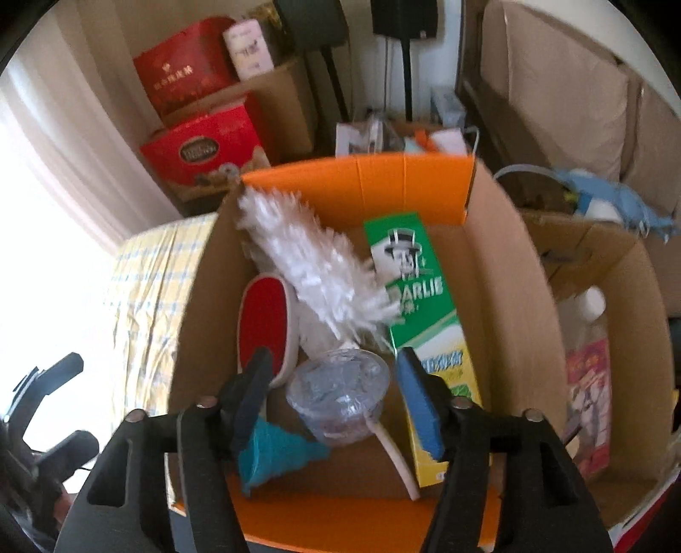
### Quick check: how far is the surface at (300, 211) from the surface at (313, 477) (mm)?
Looks like 242 mm.

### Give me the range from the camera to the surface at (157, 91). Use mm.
The surface at (157, 91) sits about 379 mm away.

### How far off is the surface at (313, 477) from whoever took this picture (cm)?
Somewhere near 17.3 cm.

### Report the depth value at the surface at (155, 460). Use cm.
5.0 cm.

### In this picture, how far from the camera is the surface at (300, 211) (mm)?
Estimated at 244 mm.

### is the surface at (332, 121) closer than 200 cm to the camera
Yes

